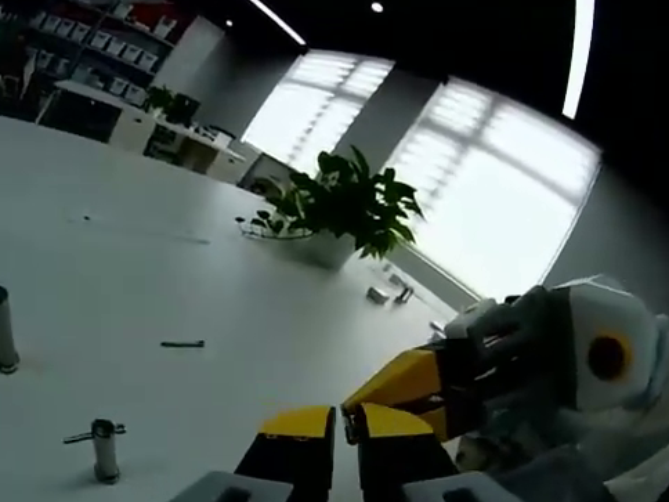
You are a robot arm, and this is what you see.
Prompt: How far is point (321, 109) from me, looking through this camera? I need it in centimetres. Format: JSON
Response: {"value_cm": 335.5}

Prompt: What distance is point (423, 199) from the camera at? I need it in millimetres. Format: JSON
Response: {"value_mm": 2525}

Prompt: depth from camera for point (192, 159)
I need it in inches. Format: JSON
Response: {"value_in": 124.5}

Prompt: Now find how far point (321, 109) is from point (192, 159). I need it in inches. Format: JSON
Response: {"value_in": 66.2}

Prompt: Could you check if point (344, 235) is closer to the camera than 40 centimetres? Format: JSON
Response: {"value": false}

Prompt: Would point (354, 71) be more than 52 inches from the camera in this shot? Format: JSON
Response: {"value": true}

